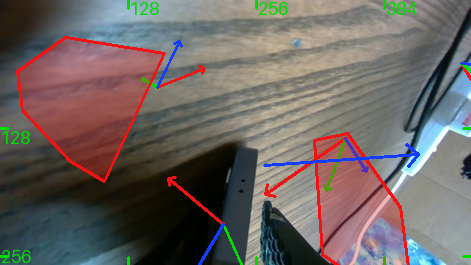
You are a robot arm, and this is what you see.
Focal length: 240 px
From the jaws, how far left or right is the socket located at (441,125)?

right: 0.318 meters

